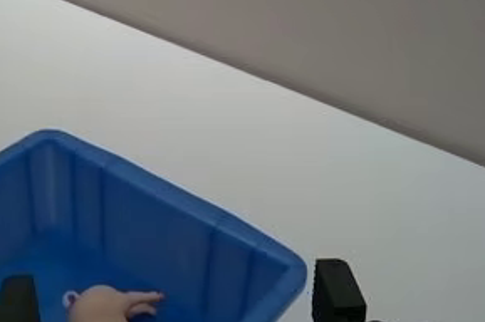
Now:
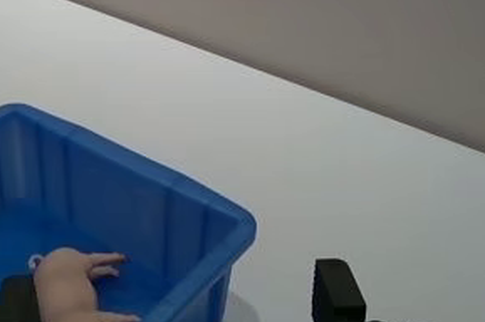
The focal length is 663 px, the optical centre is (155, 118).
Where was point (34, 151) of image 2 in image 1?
[68, 179]
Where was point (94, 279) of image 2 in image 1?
[131, 318]
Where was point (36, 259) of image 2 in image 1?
[70, 296]
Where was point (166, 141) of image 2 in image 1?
[201, 166]
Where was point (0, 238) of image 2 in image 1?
[32, 270]
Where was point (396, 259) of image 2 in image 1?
[446, 301]
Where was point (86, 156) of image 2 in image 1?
[124, 188]
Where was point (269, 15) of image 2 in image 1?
[307, 35]
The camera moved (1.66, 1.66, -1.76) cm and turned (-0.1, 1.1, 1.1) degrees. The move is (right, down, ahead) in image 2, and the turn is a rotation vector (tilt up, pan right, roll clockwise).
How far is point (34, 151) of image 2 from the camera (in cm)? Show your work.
Match in image 1: (68, 179)
Lens distortion: small
With the camera's turn undone = (68, 179) rotated by (0.1, -1.1, -1.1) degrees = (56, 180)
Parallax in y = 180 - 151 = 29 px
Pixels from centre = 180 - 118 = 62 px
Depth = (focal length * move down - pixels from centre * move ahead) / parallax = (663 * 1.66 - 62 * (-1.76)) / 29 = (1100.58 - (-109.12)) / 29 = 1209.7 / 29 = 41.7 cm
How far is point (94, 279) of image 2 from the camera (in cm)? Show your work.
Match in image 1: (131, 318)
Lens distortion: small
With the camera's turn undone = (131, 318) rotated by (0.1, -1.1, -1.1) degrees = (122, 317)
Parallax in y = 317 - 279 = 38 px
Pixels from centre = 317 - 118 = 199 px
Depth = (focal length * move down - pixels from centre * move ahead) / parallax = (663 * 1.66 - 199 * (-1.76)) / 38 = (1100.58 - (-350.24)) / 38 = 1450.82 / 38 = 38.2 cm
